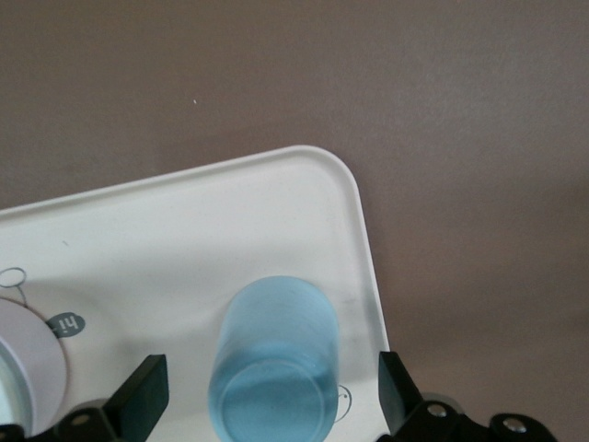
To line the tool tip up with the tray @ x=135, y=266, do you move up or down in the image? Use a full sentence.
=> In the wrist camera image, pointing straight at the tray @ x=135, y=266 requires the gripper to move up.
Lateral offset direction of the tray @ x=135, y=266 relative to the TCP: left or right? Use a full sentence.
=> In the photo, the tray @ x=135, y=266 is found to the left of the gripper.
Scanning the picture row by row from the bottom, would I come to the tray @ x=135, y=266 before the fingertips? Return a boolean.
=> False.
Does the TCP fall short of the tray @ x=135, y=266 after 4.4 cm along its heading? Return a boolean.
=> true
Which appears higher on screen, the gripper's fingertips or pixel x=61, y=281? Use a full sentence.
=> Pixel x=61, y=281 is higher in the frame.
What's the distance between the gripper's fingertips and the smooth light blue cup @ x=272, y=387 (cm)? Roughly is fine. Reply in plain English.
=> Straight-line range from the fingertips to the smooth light blue cup @ x=272, y=387: 3 cm.
